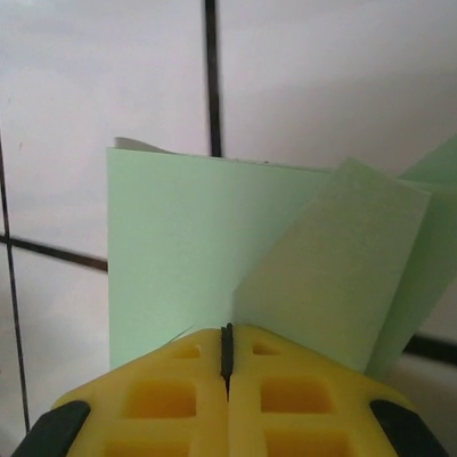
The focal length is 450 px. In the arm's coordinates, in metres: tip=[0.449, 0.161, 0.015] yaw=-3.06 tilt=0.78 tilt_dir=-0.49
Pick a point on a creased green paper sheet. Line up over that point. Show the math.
Creased green paper sheet: at (194, 220)
Where the gripper would land: (239, 348)
Offset right in the picture ≈ -0.012 m
Offset up in the picture ≈ 0.027 m
Picture right, in the arm's axes = (cos(yaw), sin(yaw)) = (cos(-3.06), sin(-3.06)) = (-0.997, -0.082)
Picture up, in the arm's axes = (-sin(yaw), cos(yaw)) = (0.082, -0.997)
Move = offset right × picture right + offset up × picture up = -0.012 × (-0.997, -0.082) + 0.027 × (0.082, -0.997) = (0.014, -0.026) m
New position = tip + move = (0.449, 0.161) + (0.014, -0.026) = (0.463, 0.135) m
Length of the move = √(0.014² + (-0.026)²) = 0.030 m
Lined up to begin with (within 0.02 m)? 0.030 ≥ 0.02, so no
